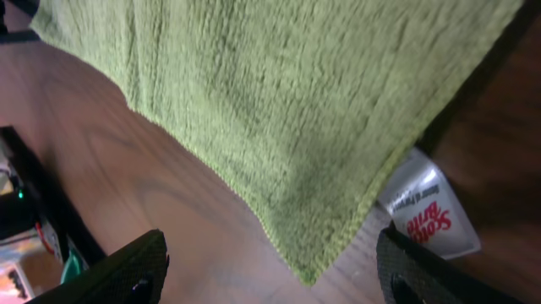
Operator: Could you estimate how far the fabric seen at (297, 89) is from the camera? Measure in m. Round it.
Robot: ~0.10 m
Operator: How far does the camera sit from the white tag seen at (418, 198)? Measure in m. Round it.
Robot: ~0.08 m
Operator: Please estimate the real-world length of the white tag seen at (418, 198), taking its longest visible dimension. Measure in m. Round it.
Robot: ~0.03 m
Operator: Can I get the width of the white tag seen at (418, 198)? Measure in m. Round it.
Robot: ~0.02 m
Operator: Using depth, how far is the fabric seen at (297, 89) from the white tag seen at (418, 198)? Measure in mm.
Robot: ~54 mm
